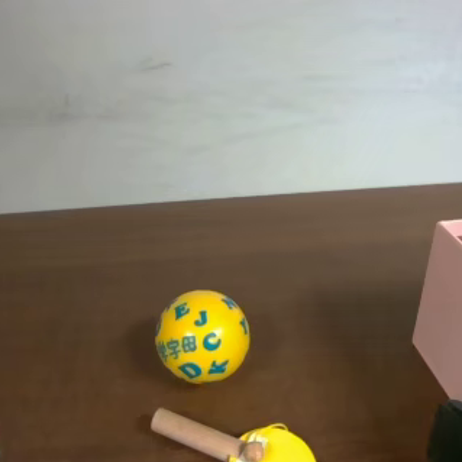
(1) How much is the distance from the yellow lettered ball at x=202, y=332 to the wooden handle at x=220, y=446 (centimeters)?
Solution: 7.6
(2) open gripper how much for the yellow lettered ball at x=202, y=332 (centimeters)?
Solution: 6.4
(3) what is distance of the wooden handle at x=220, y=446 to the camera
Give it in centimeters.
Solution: 27.5
